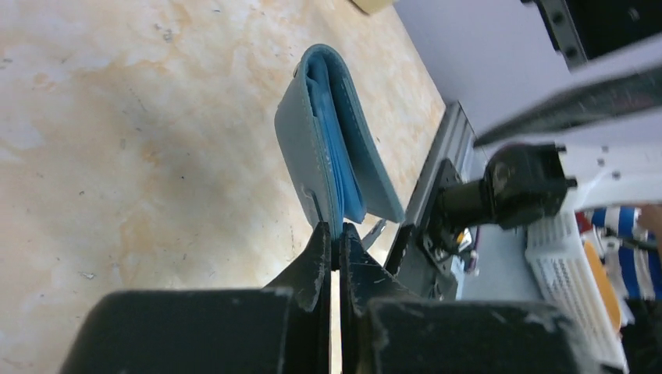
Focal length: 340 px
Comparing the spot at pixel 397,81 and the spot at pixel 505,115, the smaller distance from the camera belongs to the spot at pixel 397,81.
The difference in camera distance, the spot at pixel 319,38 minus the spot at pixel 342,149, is 244 millimeters.
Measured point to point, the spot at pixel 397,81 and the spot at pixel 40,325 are 470 millimeters apart.
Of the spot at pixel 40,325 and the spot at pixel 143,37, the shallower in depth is the spot at pixel 40,325.
